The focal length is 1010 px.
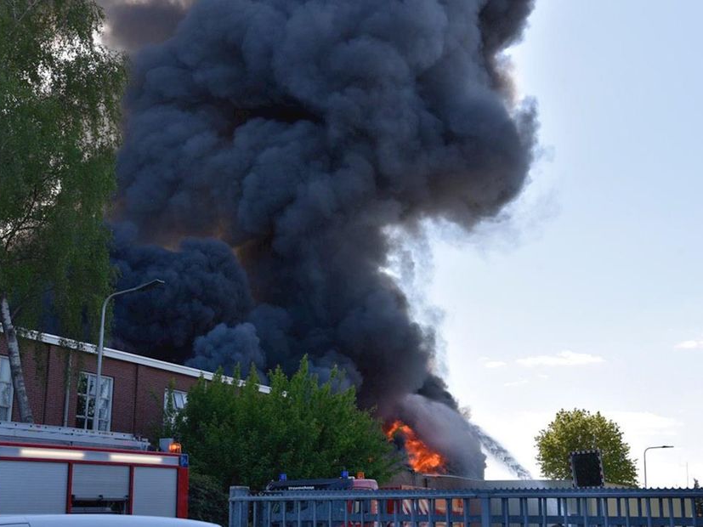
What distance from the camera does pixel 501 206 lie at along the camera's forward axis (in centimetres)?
6809

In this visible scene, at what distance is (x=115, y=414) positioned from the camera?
1185 inches

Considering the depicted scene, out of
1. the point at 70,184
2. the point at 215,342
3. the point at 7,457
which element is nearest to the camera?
the point at 7,457

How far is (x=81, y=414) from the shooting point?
95.9ft

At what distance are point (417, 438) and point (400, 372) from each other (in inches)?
179

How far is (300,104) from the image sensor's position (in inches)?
2598

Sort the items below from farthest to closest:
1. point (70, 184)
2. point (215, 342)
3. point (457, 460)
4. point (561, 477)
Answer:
point (561, 477), point (457, 460), point (215, 342), point (70, 184)

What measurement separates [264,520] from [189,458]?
1889cm

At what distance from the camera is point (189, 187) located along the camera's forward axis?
6312 centimetres

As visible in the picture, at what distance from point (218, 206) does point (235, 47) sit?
11.4m

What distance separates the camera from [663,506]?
6726mm

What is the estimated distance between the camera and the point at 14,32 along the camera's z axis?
2387cm

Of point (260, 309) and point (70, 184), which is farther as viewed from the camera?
point (260, 309)

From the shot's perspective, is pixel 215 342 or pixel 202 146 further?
pixel 202 146

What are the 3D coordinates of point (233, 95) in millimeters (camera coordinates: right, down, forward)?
(-7853, -11157, 66978)

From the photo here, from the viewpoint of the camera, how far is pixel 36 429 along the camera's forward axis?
11984 mm

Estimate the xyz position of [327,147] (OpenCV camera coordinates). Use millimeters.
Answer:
(-1476, -7180, 62547)

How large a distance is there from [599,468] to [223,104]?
58.7 metres

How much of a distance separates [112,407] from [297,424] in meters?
6.54

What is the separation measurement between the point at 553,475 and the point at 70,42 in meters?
56.5

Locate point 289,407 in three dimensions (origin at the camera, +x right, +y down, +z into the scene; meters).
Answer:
(-1.71, 3.97, 27.79)

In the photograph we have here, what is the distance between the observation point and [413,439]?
57009 mm

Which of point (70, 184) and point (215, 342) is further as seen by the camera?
point (215, 342)
